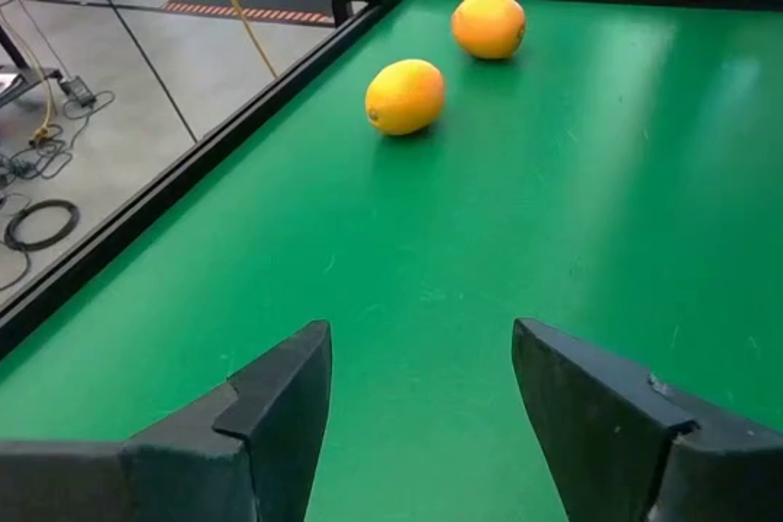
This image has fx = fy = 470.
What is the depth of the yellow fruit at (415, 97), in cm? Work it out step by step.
True size ≈ 6.5 cm
Endpoints: (366, 97), (442, 97)
Size in the image = 442 - 366 = 76 px
Depth = focal length * true size / size in the image = 470 * 6.5 / 76 = 40.2 cm
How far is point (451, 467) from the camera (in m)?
0.224
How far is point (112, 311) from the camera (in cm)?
32.1
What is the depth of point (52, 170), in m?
2.116
